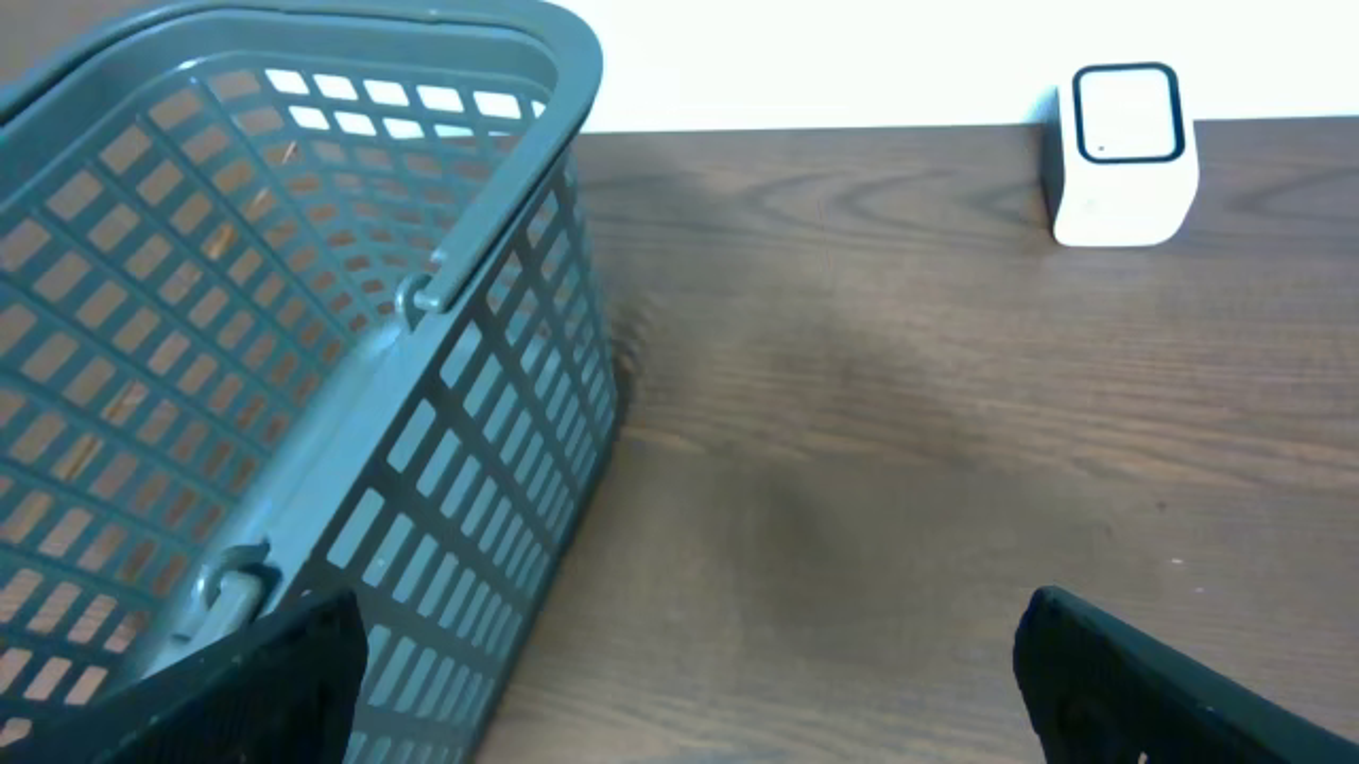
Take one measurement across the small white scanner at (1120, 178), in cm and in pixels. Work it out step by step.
Actual size ~ 13.3 cm
Opposite edges: (1115, 64), (1123, 244)
Apparent size = sqrt((1123 - 1115)**2 + (244 - 64)**2) = 180 px
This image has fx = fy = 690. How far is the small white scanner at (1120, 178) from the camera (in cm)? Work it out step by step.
Depth = focal length * actual size / apparent size = 690 * 13.3 / 180 = 51.0 cm
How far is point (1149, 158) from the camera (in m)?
0.49
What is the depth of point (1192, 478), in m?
0.43
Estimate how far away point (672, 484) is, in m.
0.48
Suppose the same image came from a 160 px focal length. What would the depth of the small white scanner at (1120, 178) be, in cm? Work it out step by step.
Depth = focal length * actual size / apparent size = 160 * 13.3 / 180 = 11.8 cm
